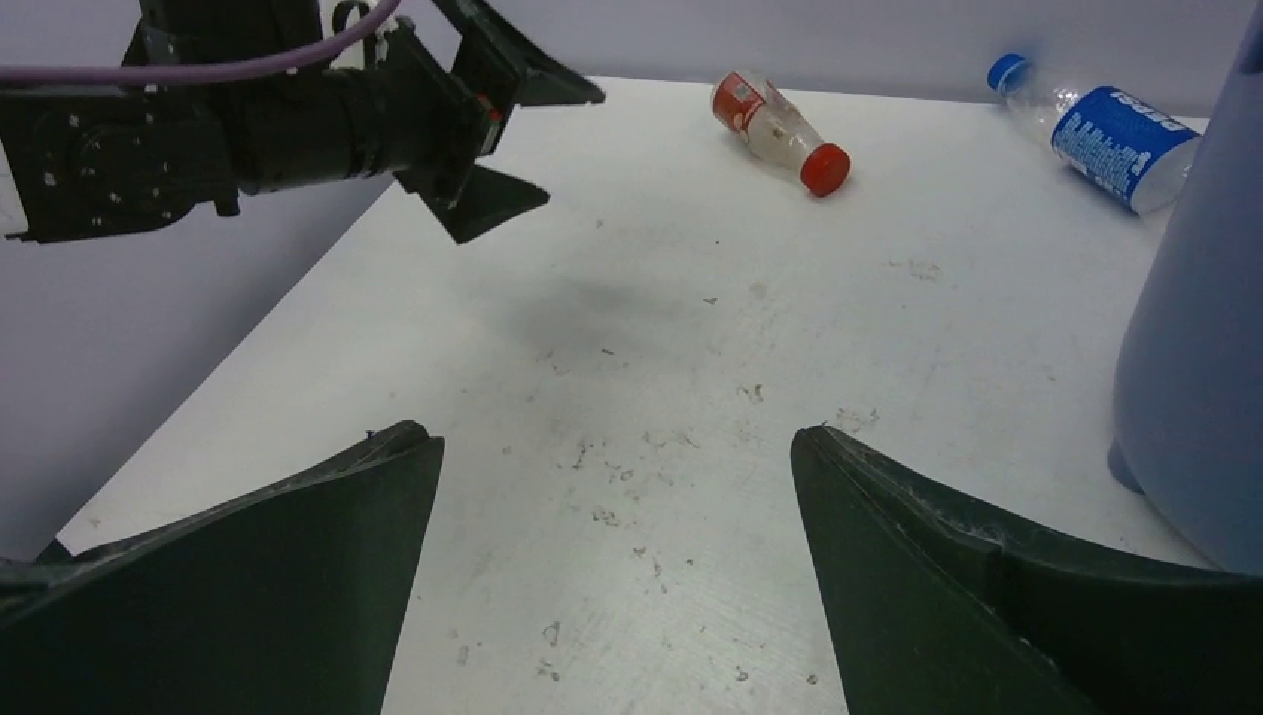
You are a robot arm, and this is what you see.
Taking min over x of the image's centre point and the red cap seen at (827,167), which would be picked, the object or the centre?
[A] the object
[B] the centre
[B]
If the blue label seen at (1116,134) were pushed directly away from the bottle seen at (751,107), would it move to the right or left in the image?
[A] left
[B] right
[B]
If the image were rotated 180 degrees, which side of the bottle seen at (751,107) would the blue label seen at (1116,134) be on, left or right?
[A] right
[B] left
[B]
